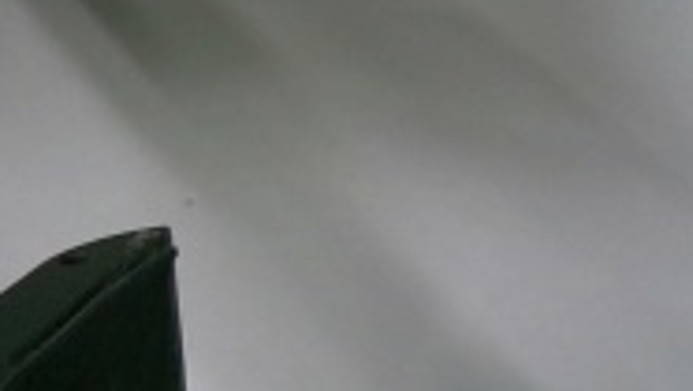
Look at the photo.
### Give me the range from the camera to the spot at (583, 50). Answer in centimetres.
17.5 cm

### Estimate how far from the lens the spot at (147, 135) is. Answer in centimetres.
19.8 cm

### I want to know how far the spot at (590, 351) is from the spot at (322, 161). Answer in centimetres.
7.1 cm

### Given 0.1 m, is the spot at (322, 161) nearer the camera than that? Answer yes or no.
no

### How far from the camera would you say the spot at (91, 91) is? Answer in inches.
8.2 in

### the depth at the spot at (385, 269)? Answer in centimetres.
16.4 cm

